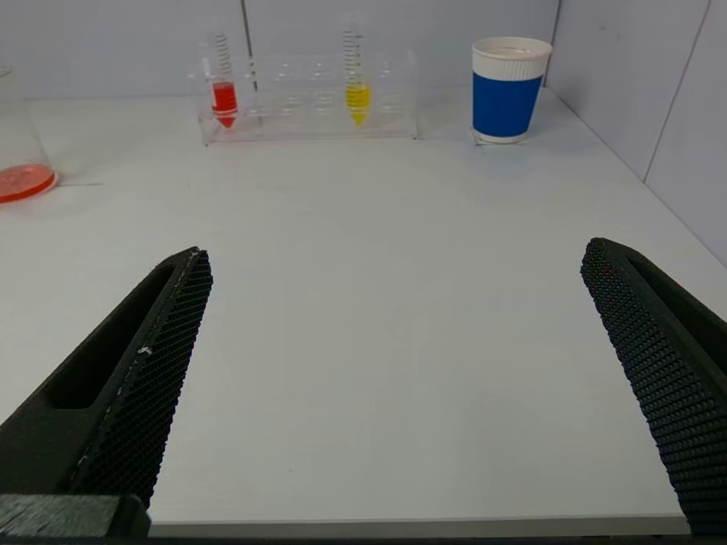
how far is it the red tube @ <223, 87> to the yellow tube @ <358, 82>
5.6 inches

the yellow tube @ <358, 82> or pixel <334, 350> nearer to camera
pixel <334, 350>

Is it the case that pixel <695, 88> is closer to the camera than pixel <601, 134>?
yes

Which one is farther, camera-wise: pixel <241, 29> or the red tube @ <223, 87>?
pixel <241, 29>

Let me know the depth of pixel <571, 60>.
23.8 inches

pixel <27, 263> further than 8.2 inches from cam
yes

Where along the depth axis is pixel <513, 149>, counting from the camera?
20.4 inches

